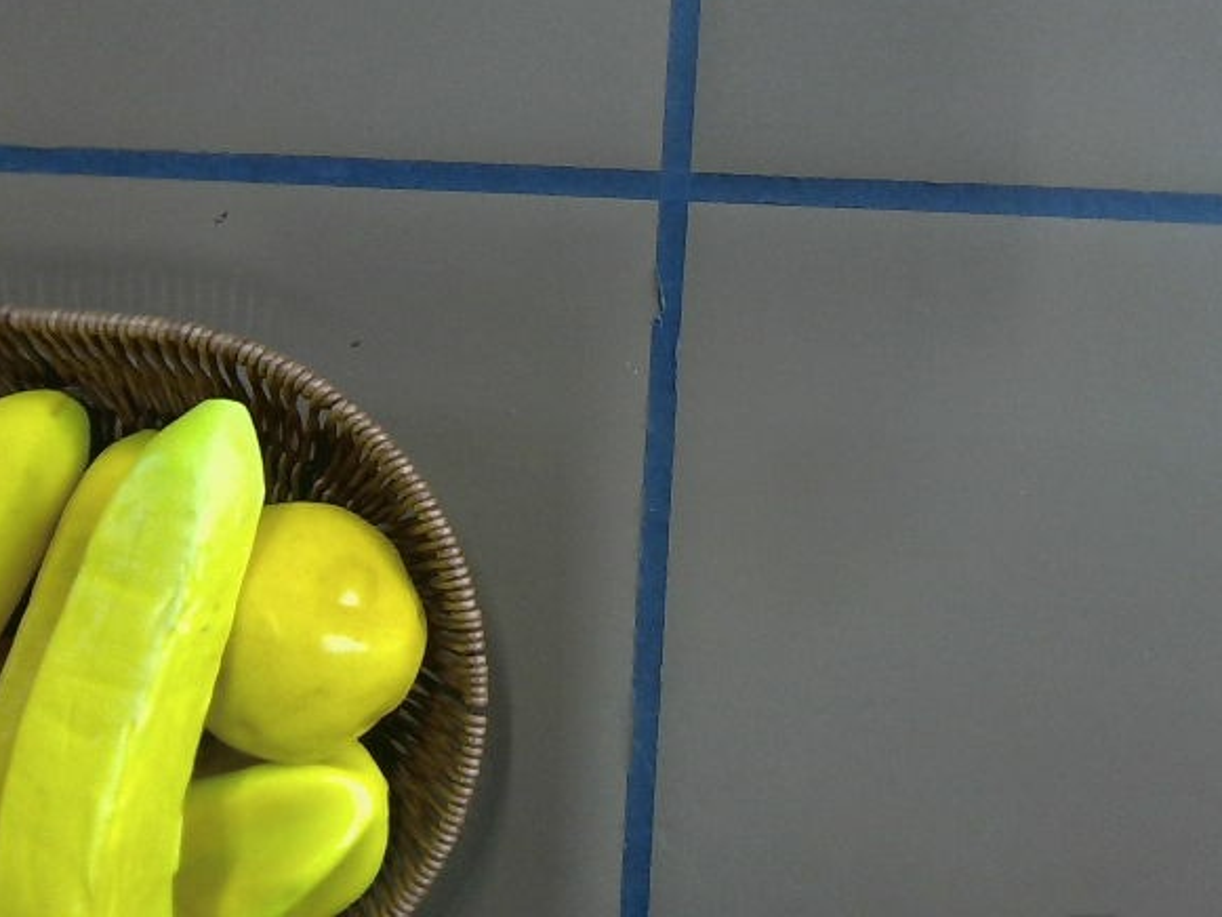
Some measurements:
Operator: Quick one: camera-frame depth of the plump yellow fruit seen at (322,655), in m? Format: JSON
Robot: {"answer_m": 0.272}
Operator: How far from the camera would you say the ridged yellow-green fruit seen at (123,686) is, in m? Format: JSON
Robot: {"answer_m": 0.234}
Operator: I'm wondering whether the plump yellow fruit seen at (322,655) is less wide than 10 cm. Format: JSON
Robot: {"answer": true}
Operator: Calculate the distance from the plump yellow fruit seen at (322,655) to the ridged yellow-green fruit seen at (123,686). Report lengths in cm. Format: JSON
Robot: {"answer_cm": 5.2}
